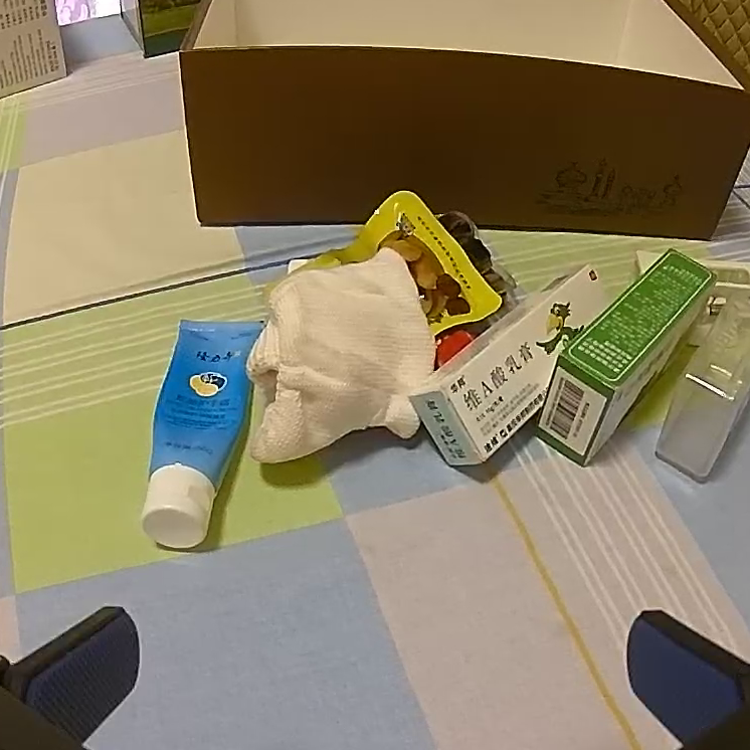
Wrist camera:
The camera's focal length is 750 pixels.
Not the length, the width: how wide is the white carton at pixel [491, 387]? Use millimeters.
40
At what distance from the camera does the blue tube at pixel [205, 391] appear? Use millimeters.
349
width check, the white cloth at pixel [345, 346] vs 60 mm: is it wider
yes
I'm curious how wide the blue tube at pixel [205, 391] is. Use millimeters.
40
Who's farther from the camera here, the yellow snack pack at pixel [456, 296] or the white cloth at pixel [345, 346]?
yellow snack pack
